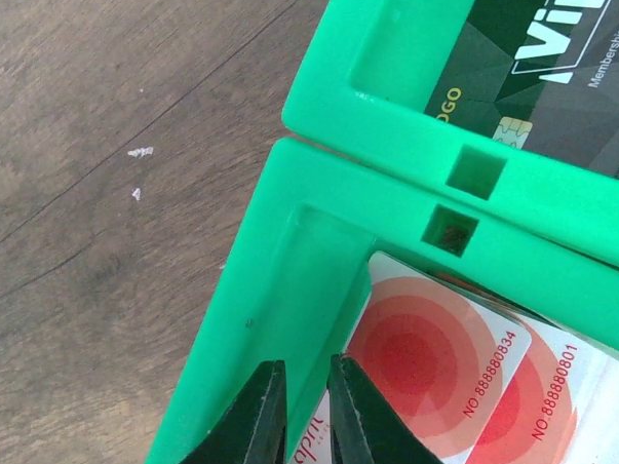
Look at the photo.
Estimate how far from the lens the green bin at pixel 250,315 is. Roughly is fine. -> 0.07 meters.
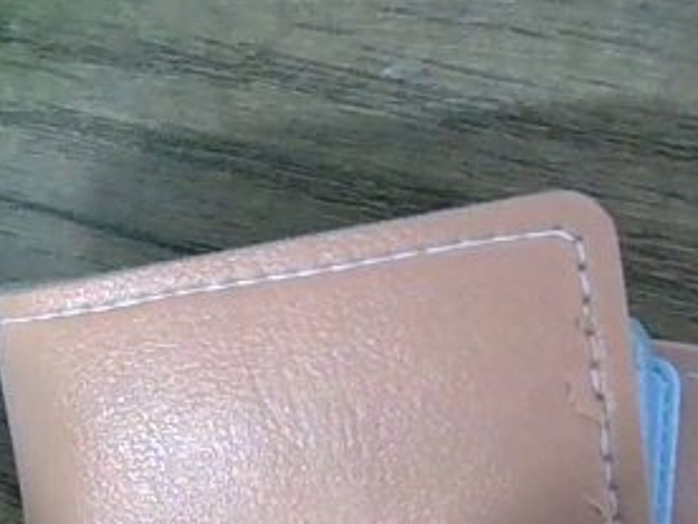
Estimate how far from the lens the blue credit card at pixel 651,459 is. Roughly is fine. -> 0.09 meters.
